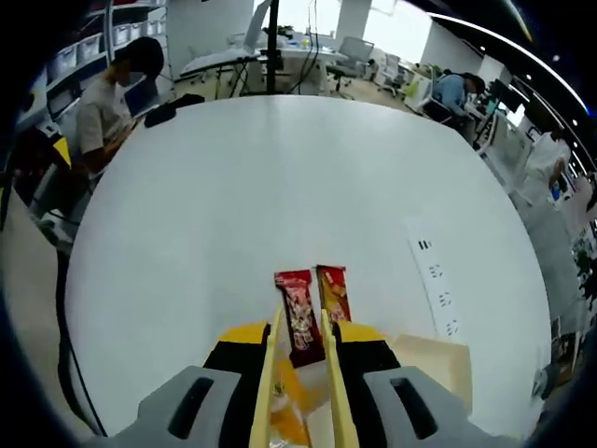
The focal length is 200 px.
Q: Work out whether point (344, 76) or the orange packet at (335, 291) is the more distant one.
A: Point (344, 76).
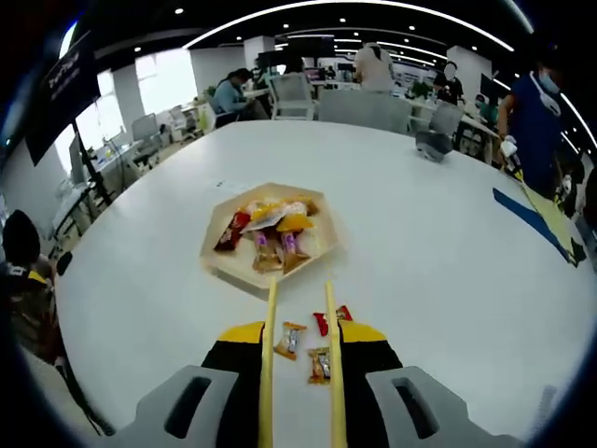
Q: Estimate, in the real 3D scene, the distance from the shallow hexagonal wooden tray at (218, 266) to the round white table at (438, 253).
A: About 33.7 centimetres, straight-line.
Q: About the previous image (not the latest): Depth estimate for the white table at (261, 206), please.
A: It's 24.7 centimetres away.
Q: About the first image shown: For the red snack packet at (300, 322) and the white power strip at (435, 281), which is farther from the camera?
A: The white power strip.
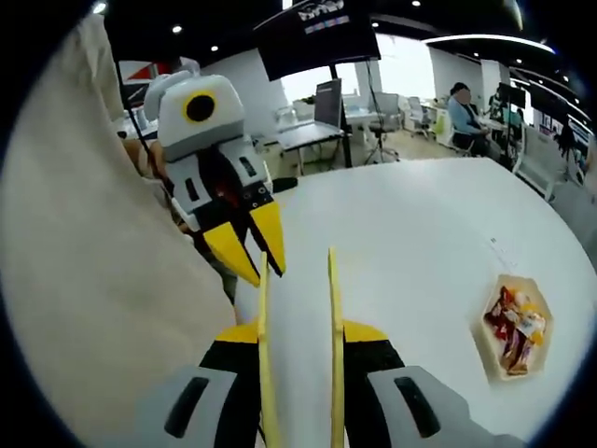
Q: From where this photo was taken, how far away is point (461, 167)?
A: Around 58.4 centimetres.
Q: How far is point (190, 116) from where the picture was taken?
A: Estimated at 11.6 centimetres.
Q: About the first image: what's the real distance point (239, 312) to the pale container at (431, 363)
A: Around 22.5 centimetres.
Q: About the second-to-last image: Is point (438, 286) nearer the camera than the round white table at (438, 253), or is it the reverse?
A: The closer one is point (438, 286).
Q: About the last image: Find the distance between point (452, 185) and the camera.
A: Looks like 49.9 centimetres.
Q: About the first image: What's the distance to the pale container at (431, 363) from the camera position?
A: The depth is 15.1 centimetres.
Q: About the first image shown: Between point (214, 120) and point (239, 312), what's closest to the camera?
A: Looks like point (239, 312).
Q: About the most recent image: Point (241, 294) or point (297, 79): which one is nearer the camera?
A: Pretty sure it's point (241, 294).
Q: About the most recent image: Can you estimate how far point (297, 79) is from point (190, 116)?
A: It comes to 451.4 centimetres.
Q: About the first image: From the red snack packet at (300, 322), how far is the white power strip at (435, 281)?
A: Straight line: 19.0 centimetres.
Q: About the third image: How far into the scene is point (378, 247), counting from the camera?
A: That's 37.6 centimetres.
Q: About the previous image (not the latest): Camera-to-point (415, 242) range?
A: 28.7 centimetres.
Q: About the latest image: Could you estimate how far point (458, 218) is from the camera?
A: The depth is 38.5 centimetres.
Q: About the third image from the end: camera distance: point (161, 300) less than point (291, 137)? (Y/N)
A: Y
